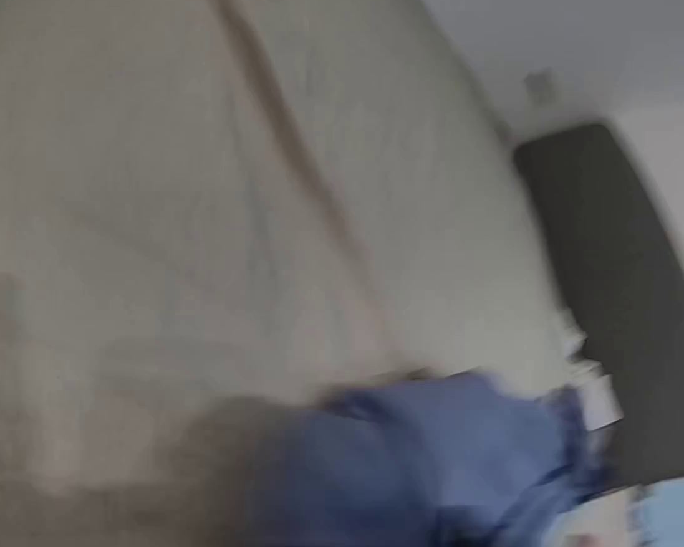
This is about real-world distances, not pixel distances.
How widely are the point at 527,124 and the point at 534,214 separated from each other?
556mm

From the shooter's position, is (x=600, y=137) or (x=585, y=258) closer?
(x=585, y=258)

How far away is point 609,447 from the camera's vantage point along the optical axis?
0.744 meters

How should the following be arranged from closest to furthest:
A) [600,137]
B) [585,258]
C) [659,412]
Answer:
[659,412] → [585,258] → [600,137]

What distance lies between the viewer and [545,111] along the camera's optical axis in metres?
1.329

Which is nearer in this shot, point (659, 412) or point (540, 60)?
point (659, 412)

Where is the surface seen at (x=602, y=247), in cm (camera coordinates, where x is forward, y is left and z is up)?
(100.8, -88.2, 13.7)

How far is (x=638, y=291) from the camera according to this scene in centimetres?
86.9

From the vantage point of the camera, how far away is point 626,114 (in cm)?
118.3

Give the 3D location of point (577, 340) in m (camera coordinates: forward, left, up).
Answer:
(0.948, -0.746, -0.187)

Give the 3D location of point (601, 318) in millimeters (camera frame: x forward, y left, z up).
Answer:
(924, -823, -110)

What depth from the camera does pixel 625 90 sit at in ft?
3.629

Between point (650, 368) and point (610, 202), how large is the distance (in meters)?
0.630

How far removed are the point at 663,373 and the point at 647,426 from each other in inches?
6.72

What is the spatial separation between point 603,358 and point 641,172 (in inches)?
29.89

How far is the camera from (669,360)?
0.721 meters

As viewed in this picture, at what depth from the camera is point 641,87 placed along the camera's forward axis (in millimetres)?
1061

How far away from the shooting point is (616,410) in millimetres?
775

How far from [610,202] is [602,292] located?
372 millimetres

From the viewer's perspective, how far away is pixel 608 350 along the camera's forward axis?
2.844 ft

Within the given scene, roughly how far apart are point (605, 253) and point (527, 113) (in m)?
0.755

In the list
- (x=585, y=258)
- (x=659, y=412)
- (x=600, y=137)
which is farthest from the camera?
(x=600, y=137)

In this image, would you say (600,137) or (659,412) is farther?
(600,137)
